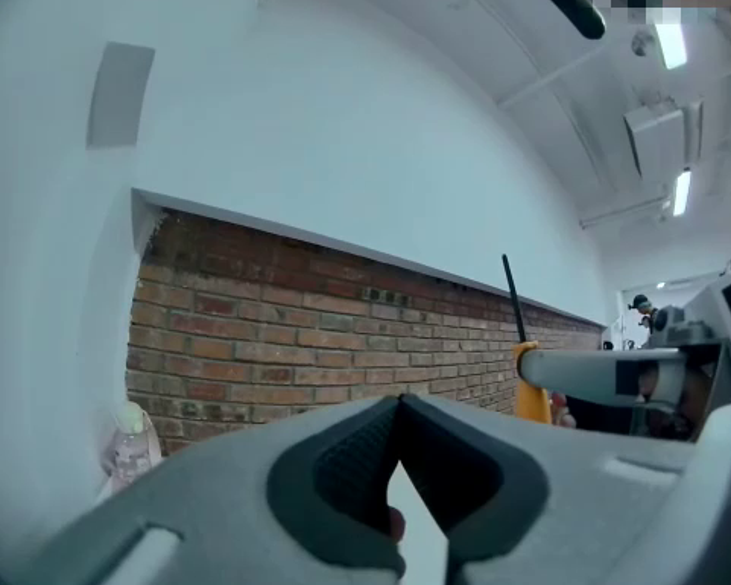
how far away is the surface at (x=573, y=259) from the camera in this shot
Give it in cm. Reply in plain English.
The z-distance from the camera to the surface at (x=573, y=259) is 187.0 centimetres.
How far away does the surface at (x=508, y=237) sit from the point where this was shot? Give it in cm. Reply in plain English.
The depth of the surface at (x=508, y=237) is 111.2 centimetres.
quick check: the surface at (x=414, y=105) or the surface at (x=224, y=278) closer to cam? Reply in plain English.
For the surface at (x=414, y=105) versus the surface at (x=224, y=278), closer to the camera is the surface at (x=224, y=278).
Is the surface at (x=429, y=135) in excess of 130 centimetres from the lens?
no
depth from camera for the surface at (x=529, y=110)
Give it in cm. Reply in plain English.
The surface at (x=529, y=110) sits 145.0 centimetres from the camera.
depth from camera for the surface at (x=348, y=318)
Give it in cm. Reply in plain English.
The camera's distance to the surface at (x=348, y=318) comes out to 77.8 centimetres.
